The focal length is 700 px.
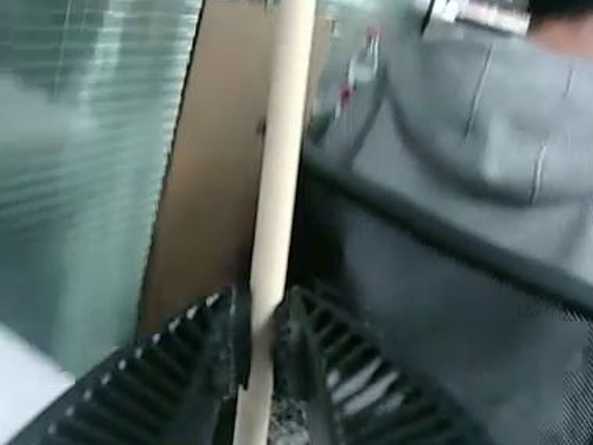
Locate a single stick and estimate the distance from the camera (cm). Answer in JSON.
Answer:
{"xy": [280, 118], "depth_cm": 13.7}

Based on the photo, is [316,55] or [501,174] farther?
[316,55]

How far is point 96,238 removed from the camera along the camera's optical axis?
109.4cm

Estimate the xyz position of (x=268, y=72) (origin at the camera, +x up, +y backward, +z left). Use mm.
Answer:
(272, -1275, 51)

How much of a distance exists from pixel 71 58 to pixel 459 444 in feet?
2.96

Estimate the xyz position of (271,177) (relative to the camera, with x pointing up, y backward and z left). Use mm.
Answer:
(9, -139, 5)

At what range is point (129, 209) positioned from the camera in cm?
113.3

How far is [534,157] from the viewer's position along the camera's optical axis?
0.81 metres

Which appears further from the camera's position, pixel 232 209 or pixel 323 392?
pixel 232 209

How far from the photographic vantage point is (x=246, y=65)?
1.21m

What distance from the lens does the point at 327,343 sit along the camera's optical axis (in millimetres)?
117

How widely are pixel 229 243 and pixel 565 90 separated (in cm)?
79.4

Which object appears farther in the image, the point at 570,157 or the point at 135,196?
the point at 135,196

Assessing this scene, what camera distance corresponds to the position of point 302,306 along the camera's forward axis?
5.08 inches

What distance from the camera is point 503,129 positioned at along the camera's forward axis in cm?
83.0

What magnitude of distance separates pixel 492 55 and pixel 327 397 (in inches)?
32.57

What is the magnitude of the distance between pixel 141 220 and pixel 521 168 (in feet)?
2.08

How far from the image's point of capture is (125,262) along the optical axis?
118.4 centimetres
